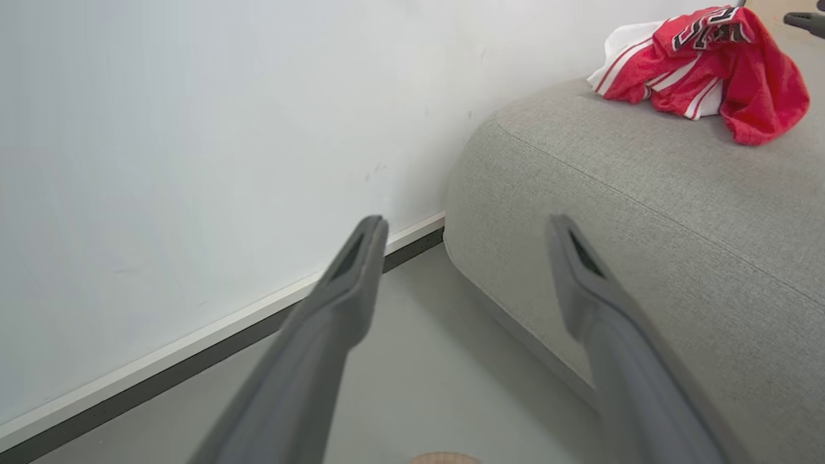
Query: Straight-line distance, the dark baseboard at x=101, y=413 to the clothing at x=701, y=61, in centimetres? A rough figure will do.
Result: About 81 centimetres, straight-line.
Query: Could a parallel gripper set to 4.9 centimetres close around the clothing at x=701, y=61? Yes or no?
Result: no
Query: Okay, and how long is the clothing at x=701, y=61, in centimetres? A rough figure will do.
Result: It comes to about 22 centimetres.
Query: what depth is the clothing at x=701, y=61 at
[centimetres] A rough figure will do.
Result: About 42 centimetres.
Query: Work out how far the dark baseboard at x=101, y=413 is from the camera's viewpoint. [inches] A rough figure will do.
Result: 17 inches.
